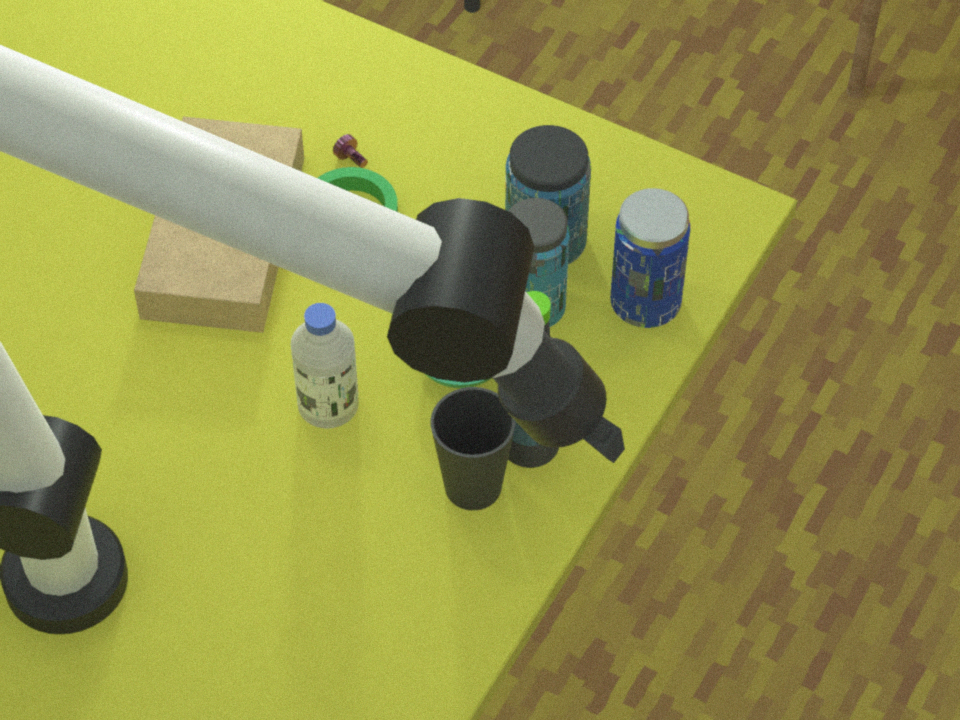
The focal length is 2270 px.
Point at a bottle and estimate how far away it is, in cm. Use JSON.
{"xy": [324, 368], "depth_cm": 219.8}
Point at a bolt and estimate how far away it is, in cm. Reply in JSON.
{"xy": [349, 150], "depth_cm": 247.0}
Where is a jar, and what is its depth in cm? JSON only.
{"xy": [650, 258], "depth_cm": 225.4}
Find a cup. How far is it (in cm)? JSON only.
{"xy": [472, 434], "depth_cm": 222.1}
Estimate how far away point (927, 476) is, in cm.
335.6
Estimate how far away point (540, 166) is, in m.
2.30
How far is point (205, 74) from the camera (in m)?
2.56
